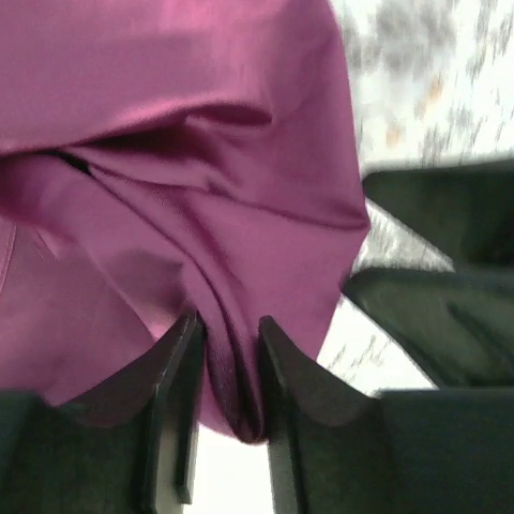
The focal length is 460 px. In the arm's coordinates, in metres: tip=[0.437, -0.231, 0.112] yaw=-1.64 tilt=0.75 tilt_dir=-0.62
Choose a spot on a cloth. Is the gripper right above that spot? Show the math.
Cloth: pixel (139, 122)
Spot straight below the gripper: (227, 319)
Gap right in the image ≈ -0.006 m
Gap up in the image ≈ 0.064 m
Image right, in the arm's axes = (cos(yaw), sin(yaw)) = (cos(-1.64), sin(-1.64)) = (-0.069, -0.998)
Image up, in the arm's axes = (-sin(yaw), cos(yaw)) = (0.998, -0.069)
Move = gap right * image right + gap up * image up = -0.006 * (-0.069, -0.998) + 0.064 * (0.998, -0.069) = (0.064, 0.002) m
Goal = tip + move = (0.437, -0.231) + (0.064, 0.002) = (0.501, -0.229) m
Distance to move = sqrt(0.064^2 + 0.002^2) = 0.064 m
Lined up (within 0.02 m)? 0.064 >= 0.02, so no
